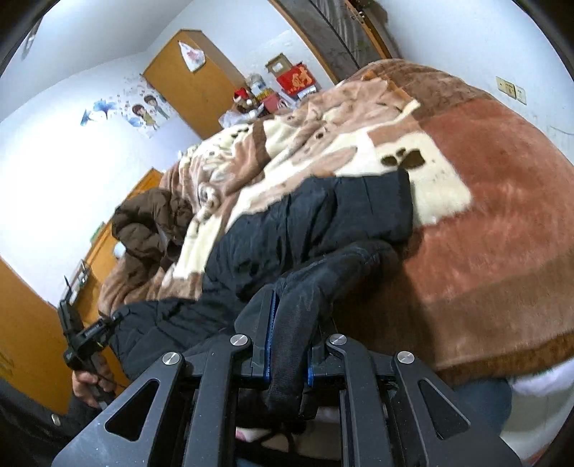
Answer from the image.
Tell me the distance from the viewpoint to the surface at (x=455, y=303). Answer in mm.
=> Estimated at 209 mm.
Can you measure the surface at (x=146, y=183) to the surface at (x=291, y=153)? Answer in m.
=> My estimate is 1.449 m.
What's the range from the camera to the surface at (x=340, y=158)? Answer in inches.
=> It's 22.3 in away.
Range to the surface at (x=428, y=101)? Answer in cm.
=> Looks like 41.8 cm.
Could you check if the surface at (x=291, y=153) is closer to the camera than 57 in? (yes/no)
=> yes
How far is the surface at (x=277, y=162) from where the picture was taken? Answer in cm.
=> Around 82.5 cm.
